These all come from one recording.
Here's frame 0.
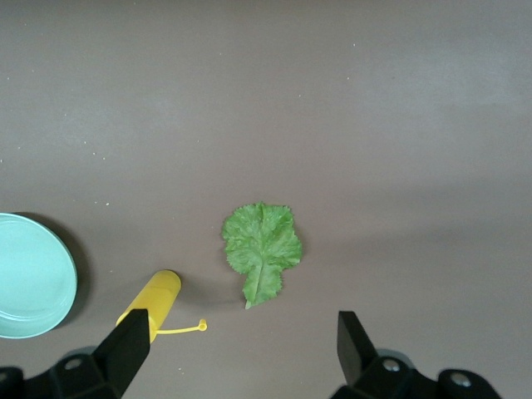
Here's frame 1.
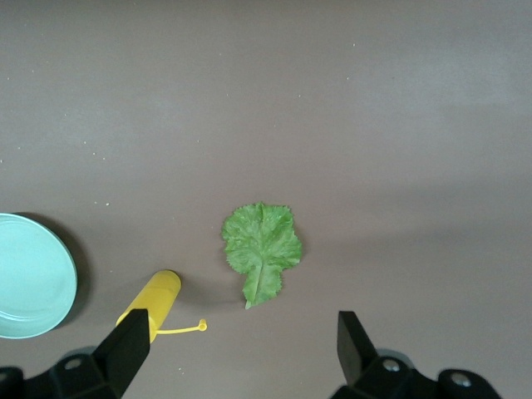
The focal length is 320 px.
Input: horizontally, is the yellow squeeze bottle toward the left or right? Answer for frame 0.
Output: left
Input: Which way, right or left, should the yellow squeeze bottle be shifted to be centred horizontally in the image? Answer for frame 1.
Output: right
